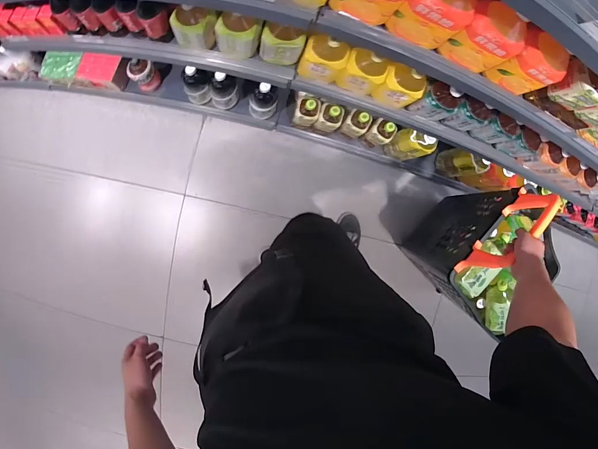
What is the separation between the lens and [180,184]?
1358 mm

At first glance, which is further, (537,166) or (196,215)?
(196,215)

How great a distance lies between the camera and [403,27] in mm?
477

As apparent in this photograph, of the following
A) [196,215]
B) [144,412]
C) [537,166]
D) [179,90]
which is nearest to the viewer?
[144,412]

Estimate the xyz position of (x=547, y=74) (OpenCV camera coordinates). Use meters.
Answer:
(0.383, -0.255, 0.424)

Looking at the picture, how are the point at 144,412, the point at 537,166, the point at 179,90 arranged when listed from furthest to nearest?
the point at 179,90
the point at 537,166
the point at 144,412

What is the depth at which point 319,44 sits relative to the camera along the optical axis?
0.707 m

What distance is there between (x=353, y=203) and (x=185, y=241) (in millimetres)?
705

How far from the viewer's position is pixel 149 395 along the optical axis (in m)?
0.540

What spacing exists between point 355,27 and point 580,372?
576 mm

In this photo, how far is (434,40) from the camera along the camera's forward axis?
479 millimetres

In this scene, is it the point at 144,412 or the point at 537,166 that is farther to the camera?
the point at 537,166

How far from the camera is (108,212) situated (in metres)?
1.372

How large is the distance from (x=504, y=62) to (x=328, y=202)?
1.004 m

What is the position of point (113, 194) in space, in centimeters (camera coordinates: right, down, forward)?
(-79.6, -13.9, 135.3)

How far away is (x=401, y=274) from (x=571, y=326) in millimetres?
1437

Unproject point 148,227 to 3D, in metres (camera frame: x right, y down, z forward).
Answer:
(-0.632, 0.004, 1.378)

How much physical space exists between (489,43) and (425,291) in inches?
55.97

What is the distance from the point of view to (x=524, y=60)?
16.93 inches

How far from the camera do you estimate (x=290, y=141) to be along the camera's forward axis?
1.353m

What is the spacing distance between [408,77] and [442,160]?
2.144 ft

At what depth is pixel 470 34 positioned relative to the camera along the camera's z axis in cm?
43.1
